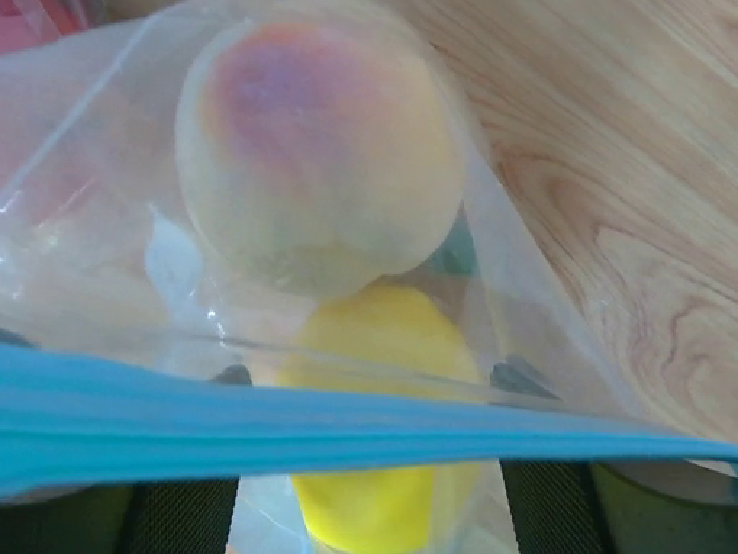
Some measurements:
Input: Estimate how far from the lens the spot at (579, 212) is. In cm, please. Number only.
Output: 18.6
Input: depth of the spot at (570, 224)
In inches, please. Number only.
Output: 7.4
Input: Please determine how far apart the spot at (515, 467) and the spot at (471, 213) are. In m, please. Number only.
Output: 0.093
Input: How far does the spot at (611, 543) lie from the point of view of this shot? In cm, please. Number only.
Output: 7.4
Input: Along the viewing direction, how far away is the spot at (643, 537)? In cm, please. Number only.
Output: 6.5
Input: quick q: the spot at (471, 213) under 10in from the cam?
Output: Yes.
